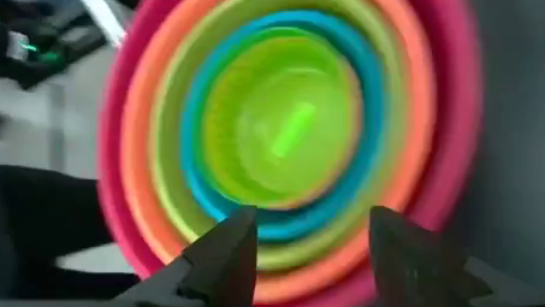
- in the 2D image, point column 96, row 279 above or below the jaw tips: below
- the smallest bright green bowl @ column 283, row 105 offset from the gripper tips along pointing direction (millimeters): 171
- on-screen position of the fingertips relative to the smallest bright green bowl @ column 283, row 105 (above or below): below
